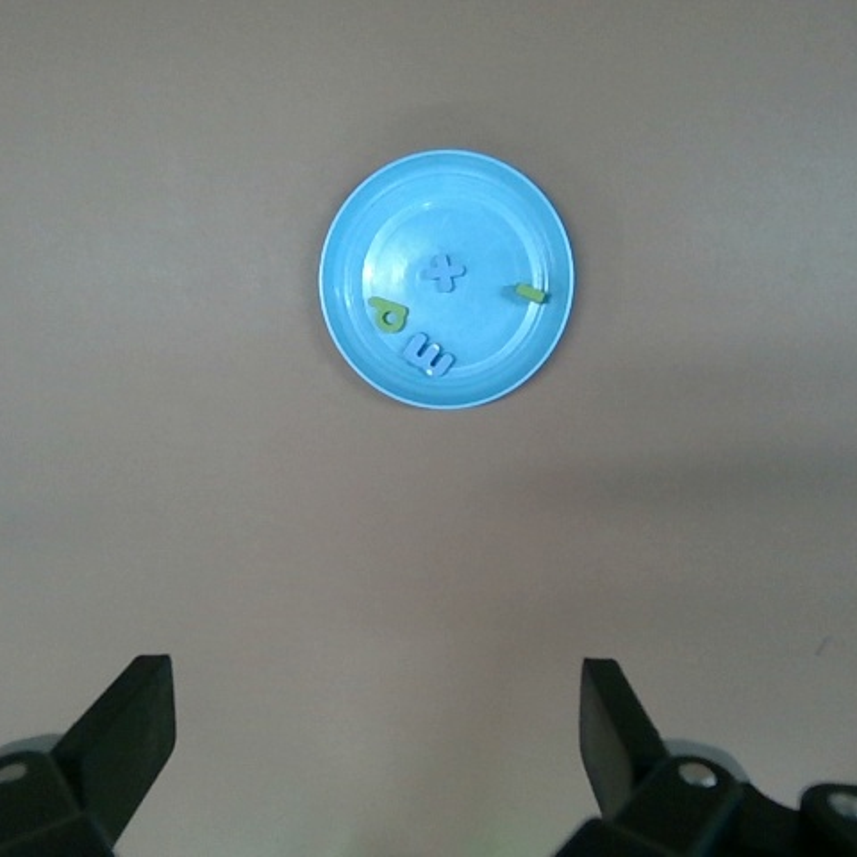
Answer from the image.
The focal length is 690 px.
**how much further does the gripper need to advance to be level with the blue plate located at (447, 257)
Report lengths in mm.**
409

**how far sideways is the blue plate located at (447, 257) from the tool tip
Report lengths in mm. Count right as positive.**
32

